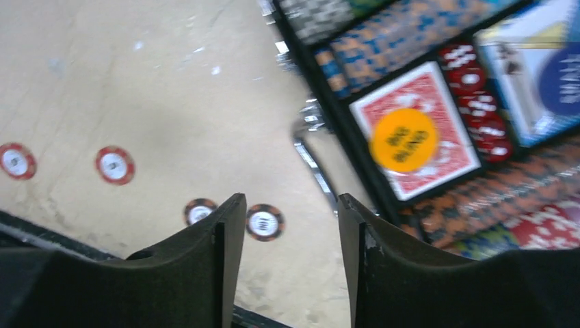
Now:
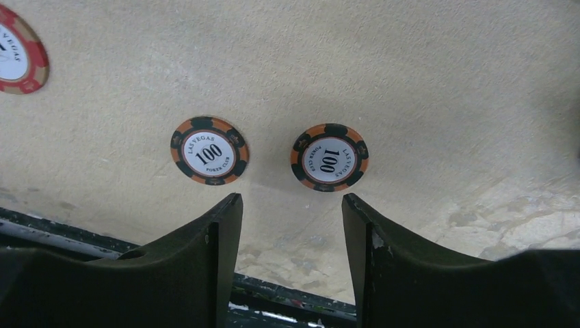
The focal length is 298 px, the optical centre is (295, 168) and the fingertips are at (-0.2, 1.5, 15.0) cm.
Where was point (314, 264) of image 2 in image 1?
[262, 291]
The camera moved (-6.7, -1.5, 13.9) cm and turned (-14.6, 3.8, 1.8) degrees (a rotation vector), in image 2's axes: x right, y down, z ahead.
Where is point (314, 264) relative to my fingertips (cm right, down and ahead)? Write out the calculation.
In image 1: (262, 291)
Lens distortion: small
With the camera's turn undone = (262, 291) rotated by (14.6, -3.8, -1.8) degrees = (247, 211)
Shift in x = 247 - 314 = -67 px
Pixels from centre = 247 - 295 = -48 px
Depth = (focal length * move right - pixels from centre * move ahead) / shift = (298 * (-6.7) - (-48) * 13.9) / (-67) = (-1996.6 - (-667.2)) / (-67) = -1329.4 / (-67) = 19.8 cm
Right of the camera = (x - centre x) * depth / focal length = (314 - 295) * 19.8 / 298 = 1.3 cm
Down from the camera = (y - centre y) * depth / focal length = (264 - 168) * 19.8 / 298 = 6.4 cm
Offset = (right, down, depth) - fingertips = (1.3, 6.4, 19.8) - (-0.2, 1.5, 15.0) = (1.5, 4.9, 4.8) cm
Between the fingers? no
